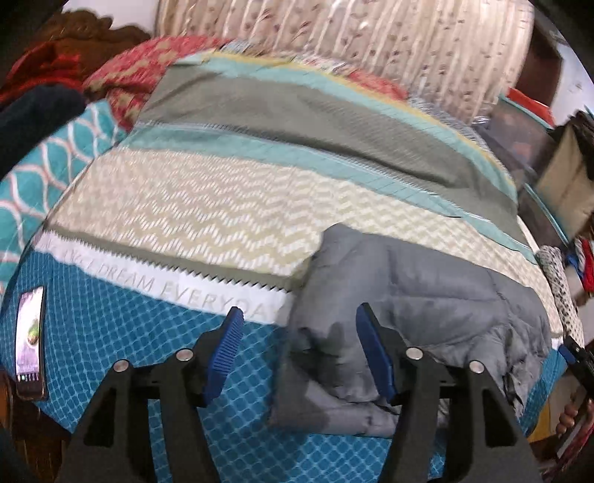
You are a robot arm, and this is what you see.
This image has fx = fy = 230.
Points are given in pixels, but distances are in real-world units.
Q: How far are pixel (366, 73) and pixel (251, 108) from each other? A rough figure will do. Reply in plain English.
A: A string stretched from pixel (366, 73) to pixel (251, 108) would measure 516 millimeters.
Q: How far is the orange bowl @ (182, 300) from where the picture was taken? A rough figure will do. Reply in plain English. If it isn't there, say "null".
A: null
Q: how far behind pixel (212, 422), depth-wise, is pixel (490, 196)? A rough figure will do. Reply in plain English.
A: Along the optical axis, pixel (490, 196) lies beyond pixel (212, 422) by 469 millimeters.
